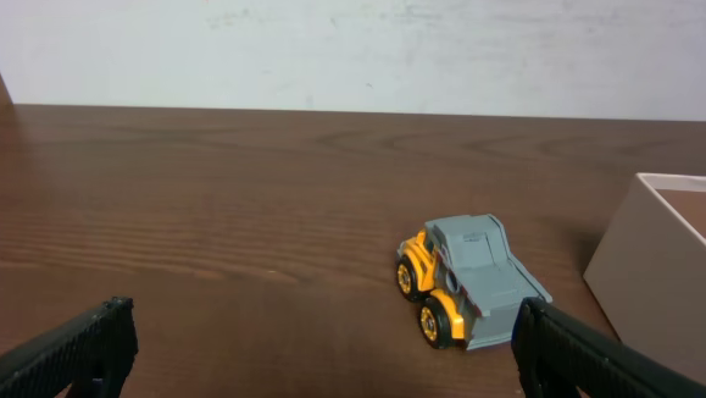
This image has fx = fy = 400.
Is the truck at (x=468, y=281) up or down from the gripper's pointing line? Down.
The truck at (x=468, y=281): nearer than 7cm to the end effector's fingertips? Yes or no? No.
